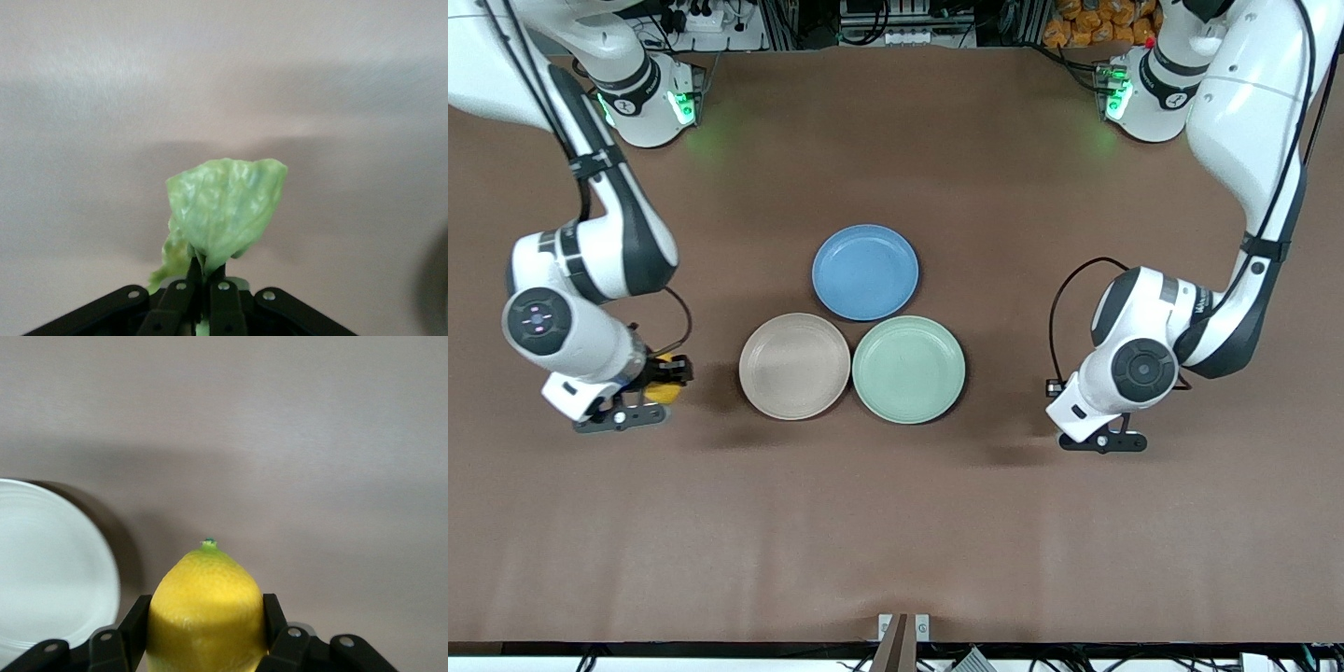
From the point at x=16, y=368 to the lemon at x=205, y=610 it is 26.7 centimeters.
The vector from the point at x=33, y=417 to the point at x=264, y=554 has a length of 25.1 centimeters.
The range from the camera to the lemon at x=205, y=610 is 11.5 centimeters.
In camera coordinates, the point at x=16, y=368 has a depth of 23.4 centimeters.
Subtracting the depth of the point at x=185, y=560 from that of the point at x=33, y=417 gives 10.1 centimeters.
